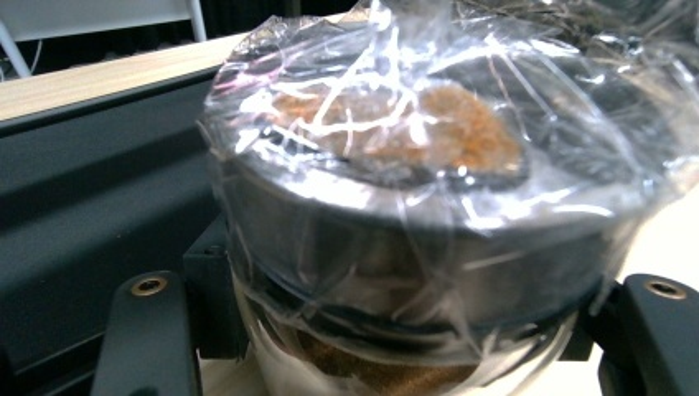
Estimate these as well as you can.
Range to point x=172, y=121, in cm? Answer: Roughly 23.9 cm from the viewpoint.
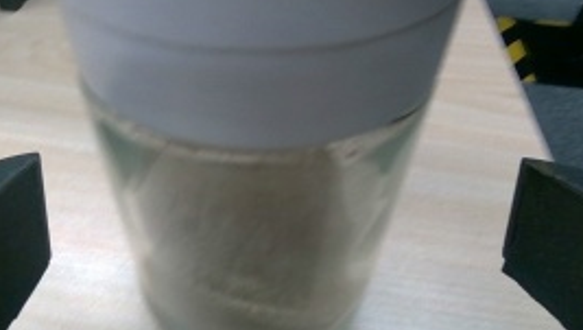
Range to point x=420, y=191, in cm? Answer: Roughly 21.6 cm from the viewpoint.
